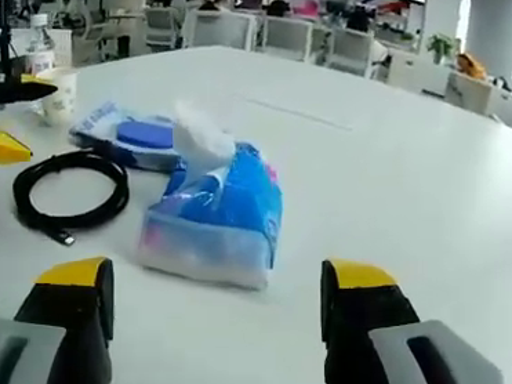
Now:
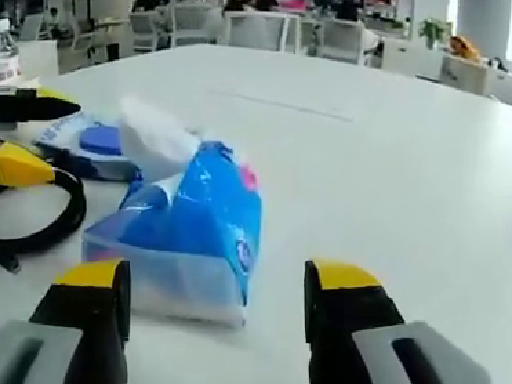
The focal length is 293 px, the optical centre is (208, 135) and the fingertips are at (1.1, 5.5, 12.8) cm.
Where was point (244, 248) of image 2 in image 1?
[273, 226]
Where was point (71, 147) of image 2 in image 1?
[110, 138]
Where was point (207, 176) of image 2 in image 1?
[243, 169]
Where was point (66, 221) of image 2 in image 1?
[114, 203]
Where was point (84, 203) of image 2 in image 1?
[127, 188]
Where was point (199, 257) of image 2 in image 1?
[242, 230]
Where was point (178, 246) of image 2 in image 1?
[227, 222]
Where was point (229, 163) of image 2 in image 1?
[258, 161]
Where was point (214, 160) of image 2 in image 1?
[247, 158]
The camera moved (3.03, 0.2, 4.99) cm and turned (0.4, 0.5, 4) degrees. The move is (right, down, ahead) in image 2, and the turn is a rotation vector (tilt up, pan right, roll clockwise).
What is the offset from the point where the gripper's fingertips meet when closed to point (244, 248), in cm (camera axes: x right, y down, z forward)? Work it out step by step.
Match in image 1: (273, 226)
Lens distortion: too large to triangulate
Depth ≈ 14.7 cm
Right of the camera ≈ 1.9 cm
Down from the camera ≈ 6.0 cm
From the fingertips = (right, down, depth) - fingertips = (1.9, 6.0, 14.7) - (1.1, 5.5, 12.8) = (0.8, 0.5, 1.9) cm
Between the fingers? no
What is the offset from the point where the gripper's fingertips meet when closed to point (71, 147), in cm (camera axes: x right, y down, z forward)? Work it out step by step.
Match in image 1: (110, 138)
Lens distortion: too large to triangulate
Depth ≈ 32.1 cm
Right of the camera ≈ -16.4 cm
Down from the camera ≈ 1.4 cm
From the fingertips = (right, down, depth) - fingertips = (-16.4, 1.4, 32.1) - (1.1, 5.5, 12.8) = (-17.5, -4.1, 19.3) cm
Between the fingers? no
